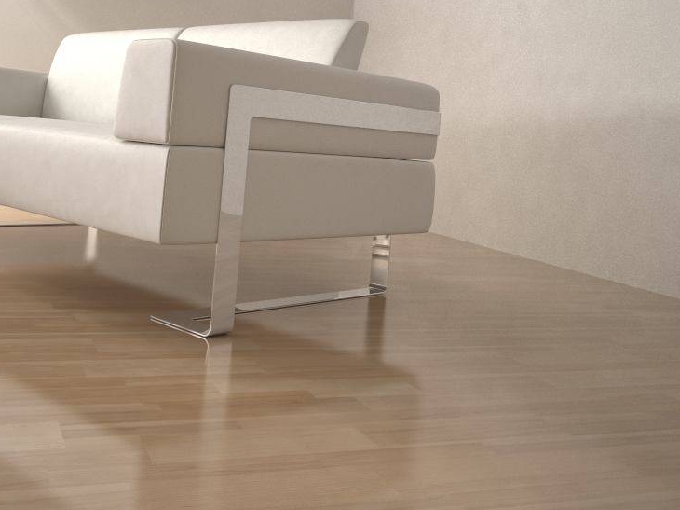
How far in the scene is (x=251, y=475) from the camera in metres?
1.05

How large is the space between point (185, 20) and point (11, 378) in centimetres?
350

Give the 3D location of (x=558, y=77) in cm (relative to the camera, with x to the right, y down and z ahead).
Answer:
(86, -69, 317)

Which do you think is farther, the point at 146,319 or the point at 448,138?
the point at 448,138

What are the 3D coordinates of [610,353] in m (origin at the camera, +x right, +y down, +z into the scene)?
(0.58, 0.20, 1.86)

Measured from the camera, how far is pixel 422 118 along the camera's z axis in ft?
6.86

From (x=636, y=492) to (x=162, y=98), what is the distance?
984mm

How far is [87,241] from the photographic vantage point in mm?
2740

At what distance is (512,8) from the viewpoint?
342 cm

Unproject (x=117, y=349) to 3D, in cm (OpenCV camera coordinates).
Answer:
(-40, 17, 152)

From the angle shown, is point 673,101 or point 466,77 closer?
point 673,101

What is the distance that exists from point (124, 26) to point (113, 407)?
3.52 m

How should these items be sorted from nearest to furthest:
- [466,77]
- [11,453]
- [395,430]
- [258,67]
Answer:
[11,453]
[395,430]
[258,67]
[466,77]

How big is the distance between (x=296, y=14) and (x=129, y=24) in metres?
1.00

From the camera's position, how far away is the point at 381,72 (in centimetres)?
452

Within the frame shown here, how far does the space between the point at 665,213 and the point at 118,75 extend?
6.07 feet

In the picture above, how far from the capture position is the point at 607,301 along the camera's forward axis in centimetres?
252

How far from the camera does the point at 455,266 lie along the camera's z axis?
297cm

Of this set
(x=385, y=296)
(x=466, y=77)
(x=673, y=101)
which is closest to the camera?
(x=385, y=296)

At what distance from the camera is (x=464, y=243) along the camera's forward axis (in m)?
3.68

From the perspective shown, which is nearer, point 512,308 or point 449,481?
point 449,481

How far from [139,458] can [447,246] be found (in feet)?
8.46

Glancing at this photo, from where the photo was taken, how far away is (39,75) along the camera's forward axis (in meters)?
2.94
